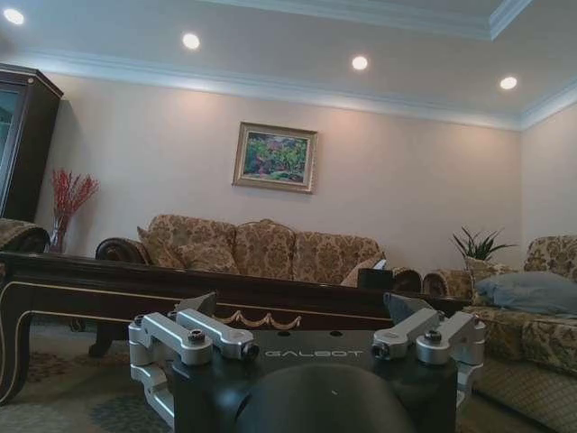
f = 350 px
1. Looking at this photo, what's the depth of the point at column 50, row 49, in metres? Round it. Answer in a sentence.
Relative to the camera, the point at column 50, row 49 sits at a depth of 3.50 m.
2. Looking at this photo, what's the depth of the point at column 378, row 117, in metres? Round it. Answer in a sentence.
Relative to the camera, the point at column 378, row 117 sits at a depth of 3.67 m.
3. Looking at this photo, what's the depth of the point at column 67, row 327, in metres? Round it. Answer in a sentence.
Relative to the camera, the point at column 67, row 327 sits at a depth of 2.44 m.
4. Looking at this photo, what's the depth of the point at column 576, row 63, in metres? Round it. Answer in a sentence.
Relative to the camera, the point at column 576, row 63 sits at a depth of 2.94 m.
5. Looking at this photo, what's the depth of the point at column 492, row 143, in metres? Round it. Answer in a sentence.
Relative to the camera, the point at column 492, row 143 sits at a depth of 3.70 m.
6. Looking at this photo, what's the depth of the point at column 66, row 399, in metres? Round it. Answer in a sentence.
Relative to the camera, the point at column 66, row 399 sits at a depth of 1.28 m.
